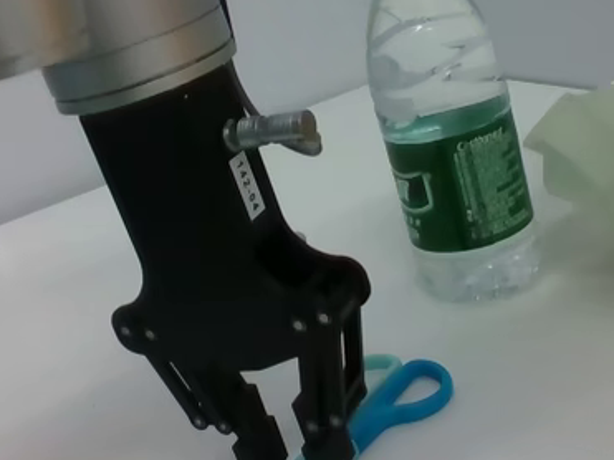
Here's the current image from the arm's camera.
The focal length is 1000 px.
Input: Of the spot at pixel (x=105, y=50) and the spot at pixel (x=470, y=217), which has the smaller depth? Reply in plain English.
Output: Of the spot at pixel (x=105, y=50) and the spot at pixel (x=470, y=217), the camera is closer to the spot at pixel (x=105, y=50).
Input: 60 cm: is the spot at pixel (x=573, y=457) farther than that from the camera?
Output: no
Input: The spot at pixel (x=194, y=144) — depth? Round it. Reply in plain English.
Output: From where the picture was taken, the spot at pixel (x=194, y=144) is about 28 cm away.
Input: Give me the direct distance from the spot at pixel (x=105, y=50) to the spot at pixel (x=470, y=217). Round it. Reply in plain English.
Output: As the crow flies, the spot at pixel (x=105, y=50) to the spot at pixel (x=470, y=217) is 22 cm.
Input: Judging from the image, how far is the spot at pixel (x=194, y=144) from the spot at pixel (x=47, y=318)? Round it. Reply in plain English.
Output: The Euclidean distance from the spot at pixel (x=194, y=144) to the spot at pixel (x=47, y=318) measures 34 cm.
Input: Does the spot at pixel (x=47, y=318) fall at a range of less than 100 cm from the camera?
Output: yes
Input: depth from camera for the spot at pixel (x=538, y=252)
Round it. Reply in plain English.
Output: The spot at pixel (x=538, y=252) sits 46 cm from the camera.
